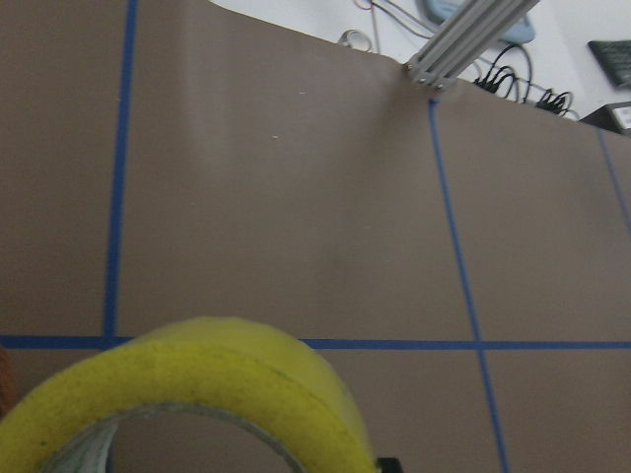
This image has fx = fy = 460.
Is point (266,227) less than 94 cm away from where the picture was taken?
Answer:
Yep
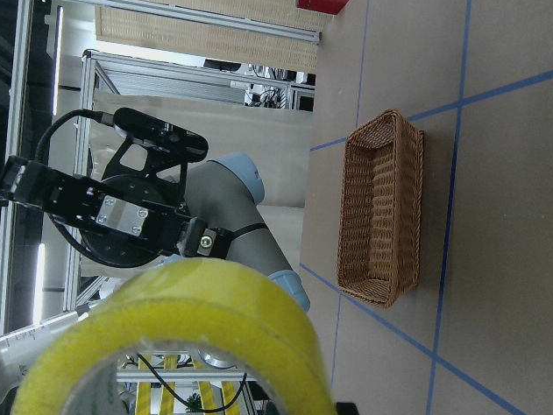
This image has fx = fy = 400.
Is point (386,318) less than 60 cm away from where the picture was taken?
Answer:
Nope
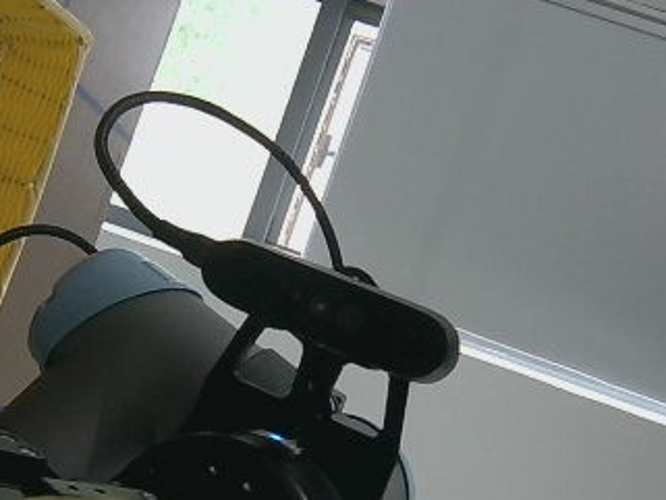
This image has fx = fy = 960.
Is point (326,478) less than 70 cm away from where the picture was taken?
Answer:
Yep
